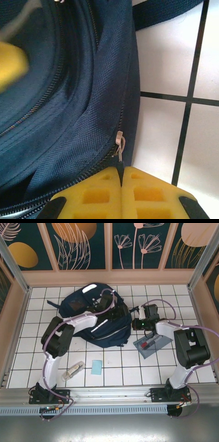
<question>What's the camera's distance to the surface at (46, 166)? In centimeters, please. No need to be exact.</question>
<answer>around 10 cm</answer>
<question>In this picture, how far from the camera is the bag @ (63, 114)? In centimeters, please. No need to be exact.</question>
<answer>around 12 cm</answer>
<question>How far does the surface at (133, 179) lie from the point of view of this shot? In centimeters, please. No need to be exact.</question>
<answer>around 8 cm</answer>
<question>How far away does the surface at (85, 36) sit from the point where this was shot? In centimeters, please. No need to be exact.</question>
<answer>around 12 cm</answer>
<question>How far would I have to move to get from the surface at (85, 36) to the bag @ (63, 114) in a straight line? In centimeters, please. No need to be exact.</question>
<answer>around 6 cm</answer>
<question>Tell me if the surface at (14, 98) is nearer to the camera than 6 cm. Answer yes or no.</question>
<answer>no</answer>
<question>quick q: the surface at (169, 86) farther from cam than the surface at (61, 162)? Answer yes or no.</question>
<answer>yes</answer>
